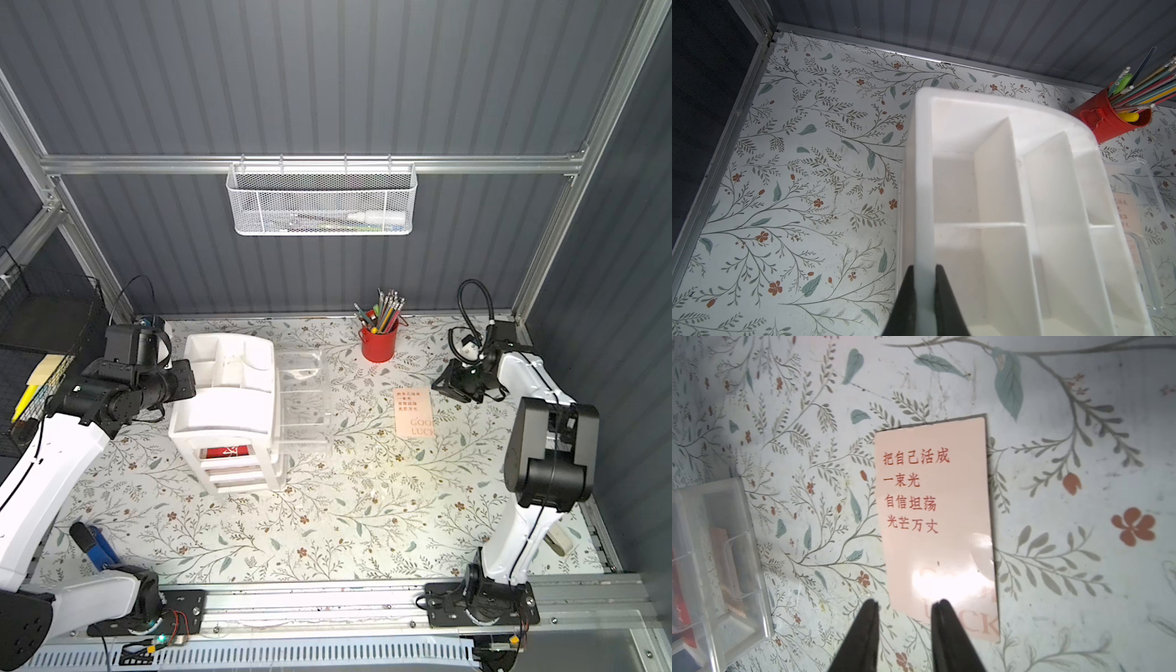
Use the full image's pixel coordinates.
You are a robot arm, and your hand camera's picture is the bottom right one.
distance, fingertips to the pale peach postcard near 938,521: 9.0 centimetres
